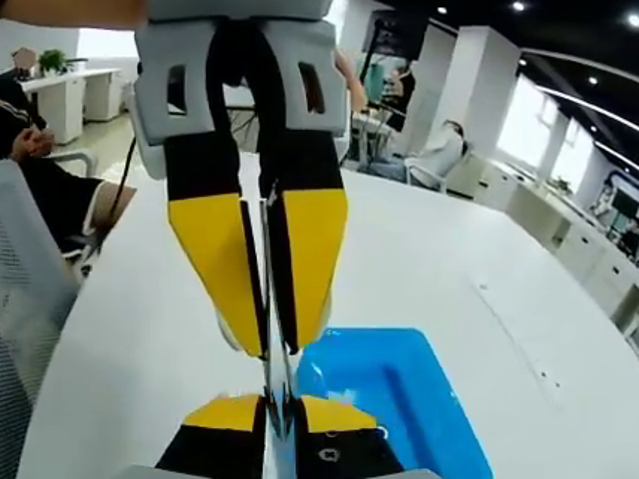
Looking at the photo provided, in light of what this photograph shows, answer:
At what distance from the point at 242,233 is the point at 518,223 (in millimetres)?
3335

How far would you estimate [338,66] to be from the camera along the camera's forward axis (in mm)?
120

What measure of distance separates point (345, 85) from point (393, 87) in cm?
208.2

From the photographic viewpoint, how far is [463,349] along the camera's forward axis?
14.08 inches

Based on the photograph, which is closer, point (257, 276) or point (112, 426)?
point (257, 276)

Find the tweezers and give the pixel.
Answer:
(272, 323)

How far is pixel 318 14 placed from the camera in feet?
0.353

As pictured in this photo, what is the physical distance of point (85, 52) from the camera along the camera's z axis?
298.4 cm

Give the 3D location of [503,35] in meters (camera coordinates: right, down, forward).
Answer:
(2.665, -2.852, 3.160)

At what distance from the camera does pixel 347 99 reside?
0.110m

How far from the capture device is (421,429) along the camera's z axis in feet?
0.780

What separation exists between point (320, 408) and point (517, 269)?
0.728 m

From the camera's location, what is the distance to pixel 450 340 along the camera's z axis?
366mm

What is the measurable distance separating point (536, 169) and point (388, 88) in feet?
13.956

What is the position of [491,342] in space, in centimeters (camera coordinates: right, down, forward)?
(25.0, 14.1, 38.5)

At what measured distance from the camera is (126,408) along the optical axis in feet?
0.598

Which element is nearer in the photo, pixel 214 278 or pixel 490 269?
pixel 214 278

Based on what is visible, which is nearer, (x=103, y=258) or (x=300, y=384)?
(x=300, y=384)
